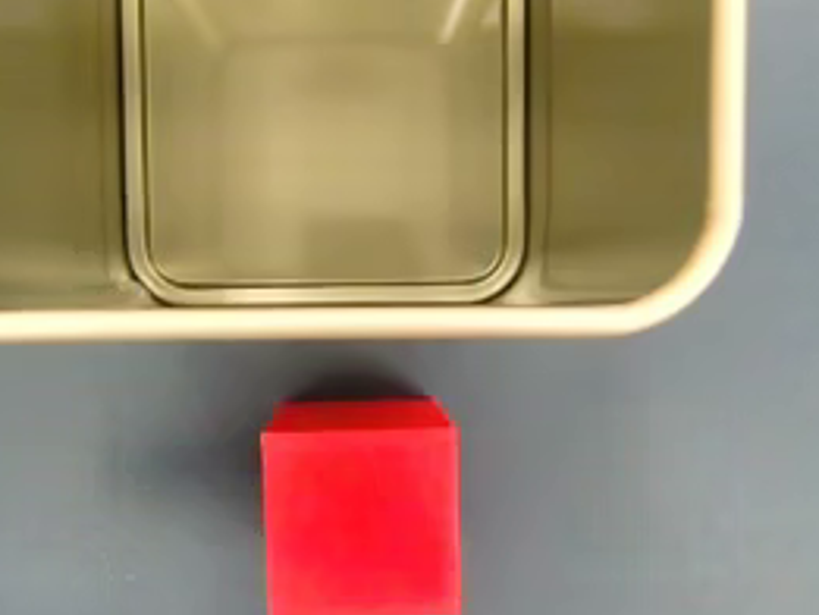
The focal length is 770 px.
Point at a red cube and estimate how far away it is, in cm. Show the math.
Position in the image: (359, 506)
Opposite edges: (264, 514), (455, 507)
Apparent size = √((455 - 264)² + (514 - 507)²) = 191 px
Physical size ≈ 3.5 cm
Distance = focal length · physical size / apparent size = 770 · 3.5 / 191 = 14.1 cm
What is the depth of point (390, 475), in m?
0.140
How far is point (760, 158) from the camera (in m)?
0.171
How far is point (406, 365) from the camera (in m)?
0.173
